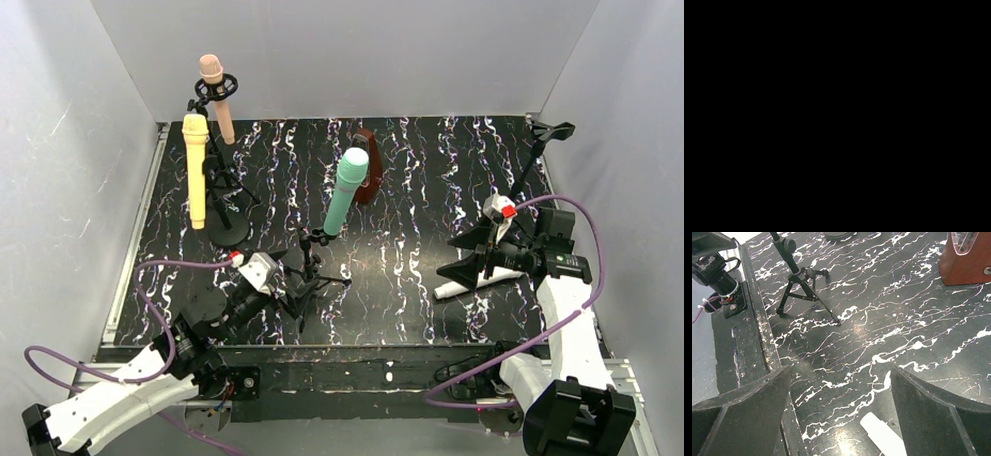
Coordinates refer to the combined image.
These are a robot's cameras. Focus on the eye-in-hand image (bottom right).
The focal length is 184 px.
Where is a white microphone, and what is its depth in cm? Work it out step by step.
Pixel: (883, 435)
Edge pixels: (876, 445), (891, 429)
Size in pixels = sqrt((891 - 876)**2 + (445 - 429)**2) = 22 px
Actual size ~ 3.1 cm
Distance from the camera = focal length * actual size / size in pixels = 184 * 3.1 / 22 = 25.9 cm
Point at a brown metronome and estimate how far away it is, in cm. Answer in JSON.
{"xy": [967, 260], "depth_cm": 31.9}
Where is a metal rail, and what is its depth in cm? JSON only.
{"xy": [753, 325], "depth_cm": 46.8}
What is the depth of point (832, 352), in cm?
36.9
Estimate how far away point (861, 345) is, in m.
0.358
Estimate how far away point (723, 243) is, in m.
0.303
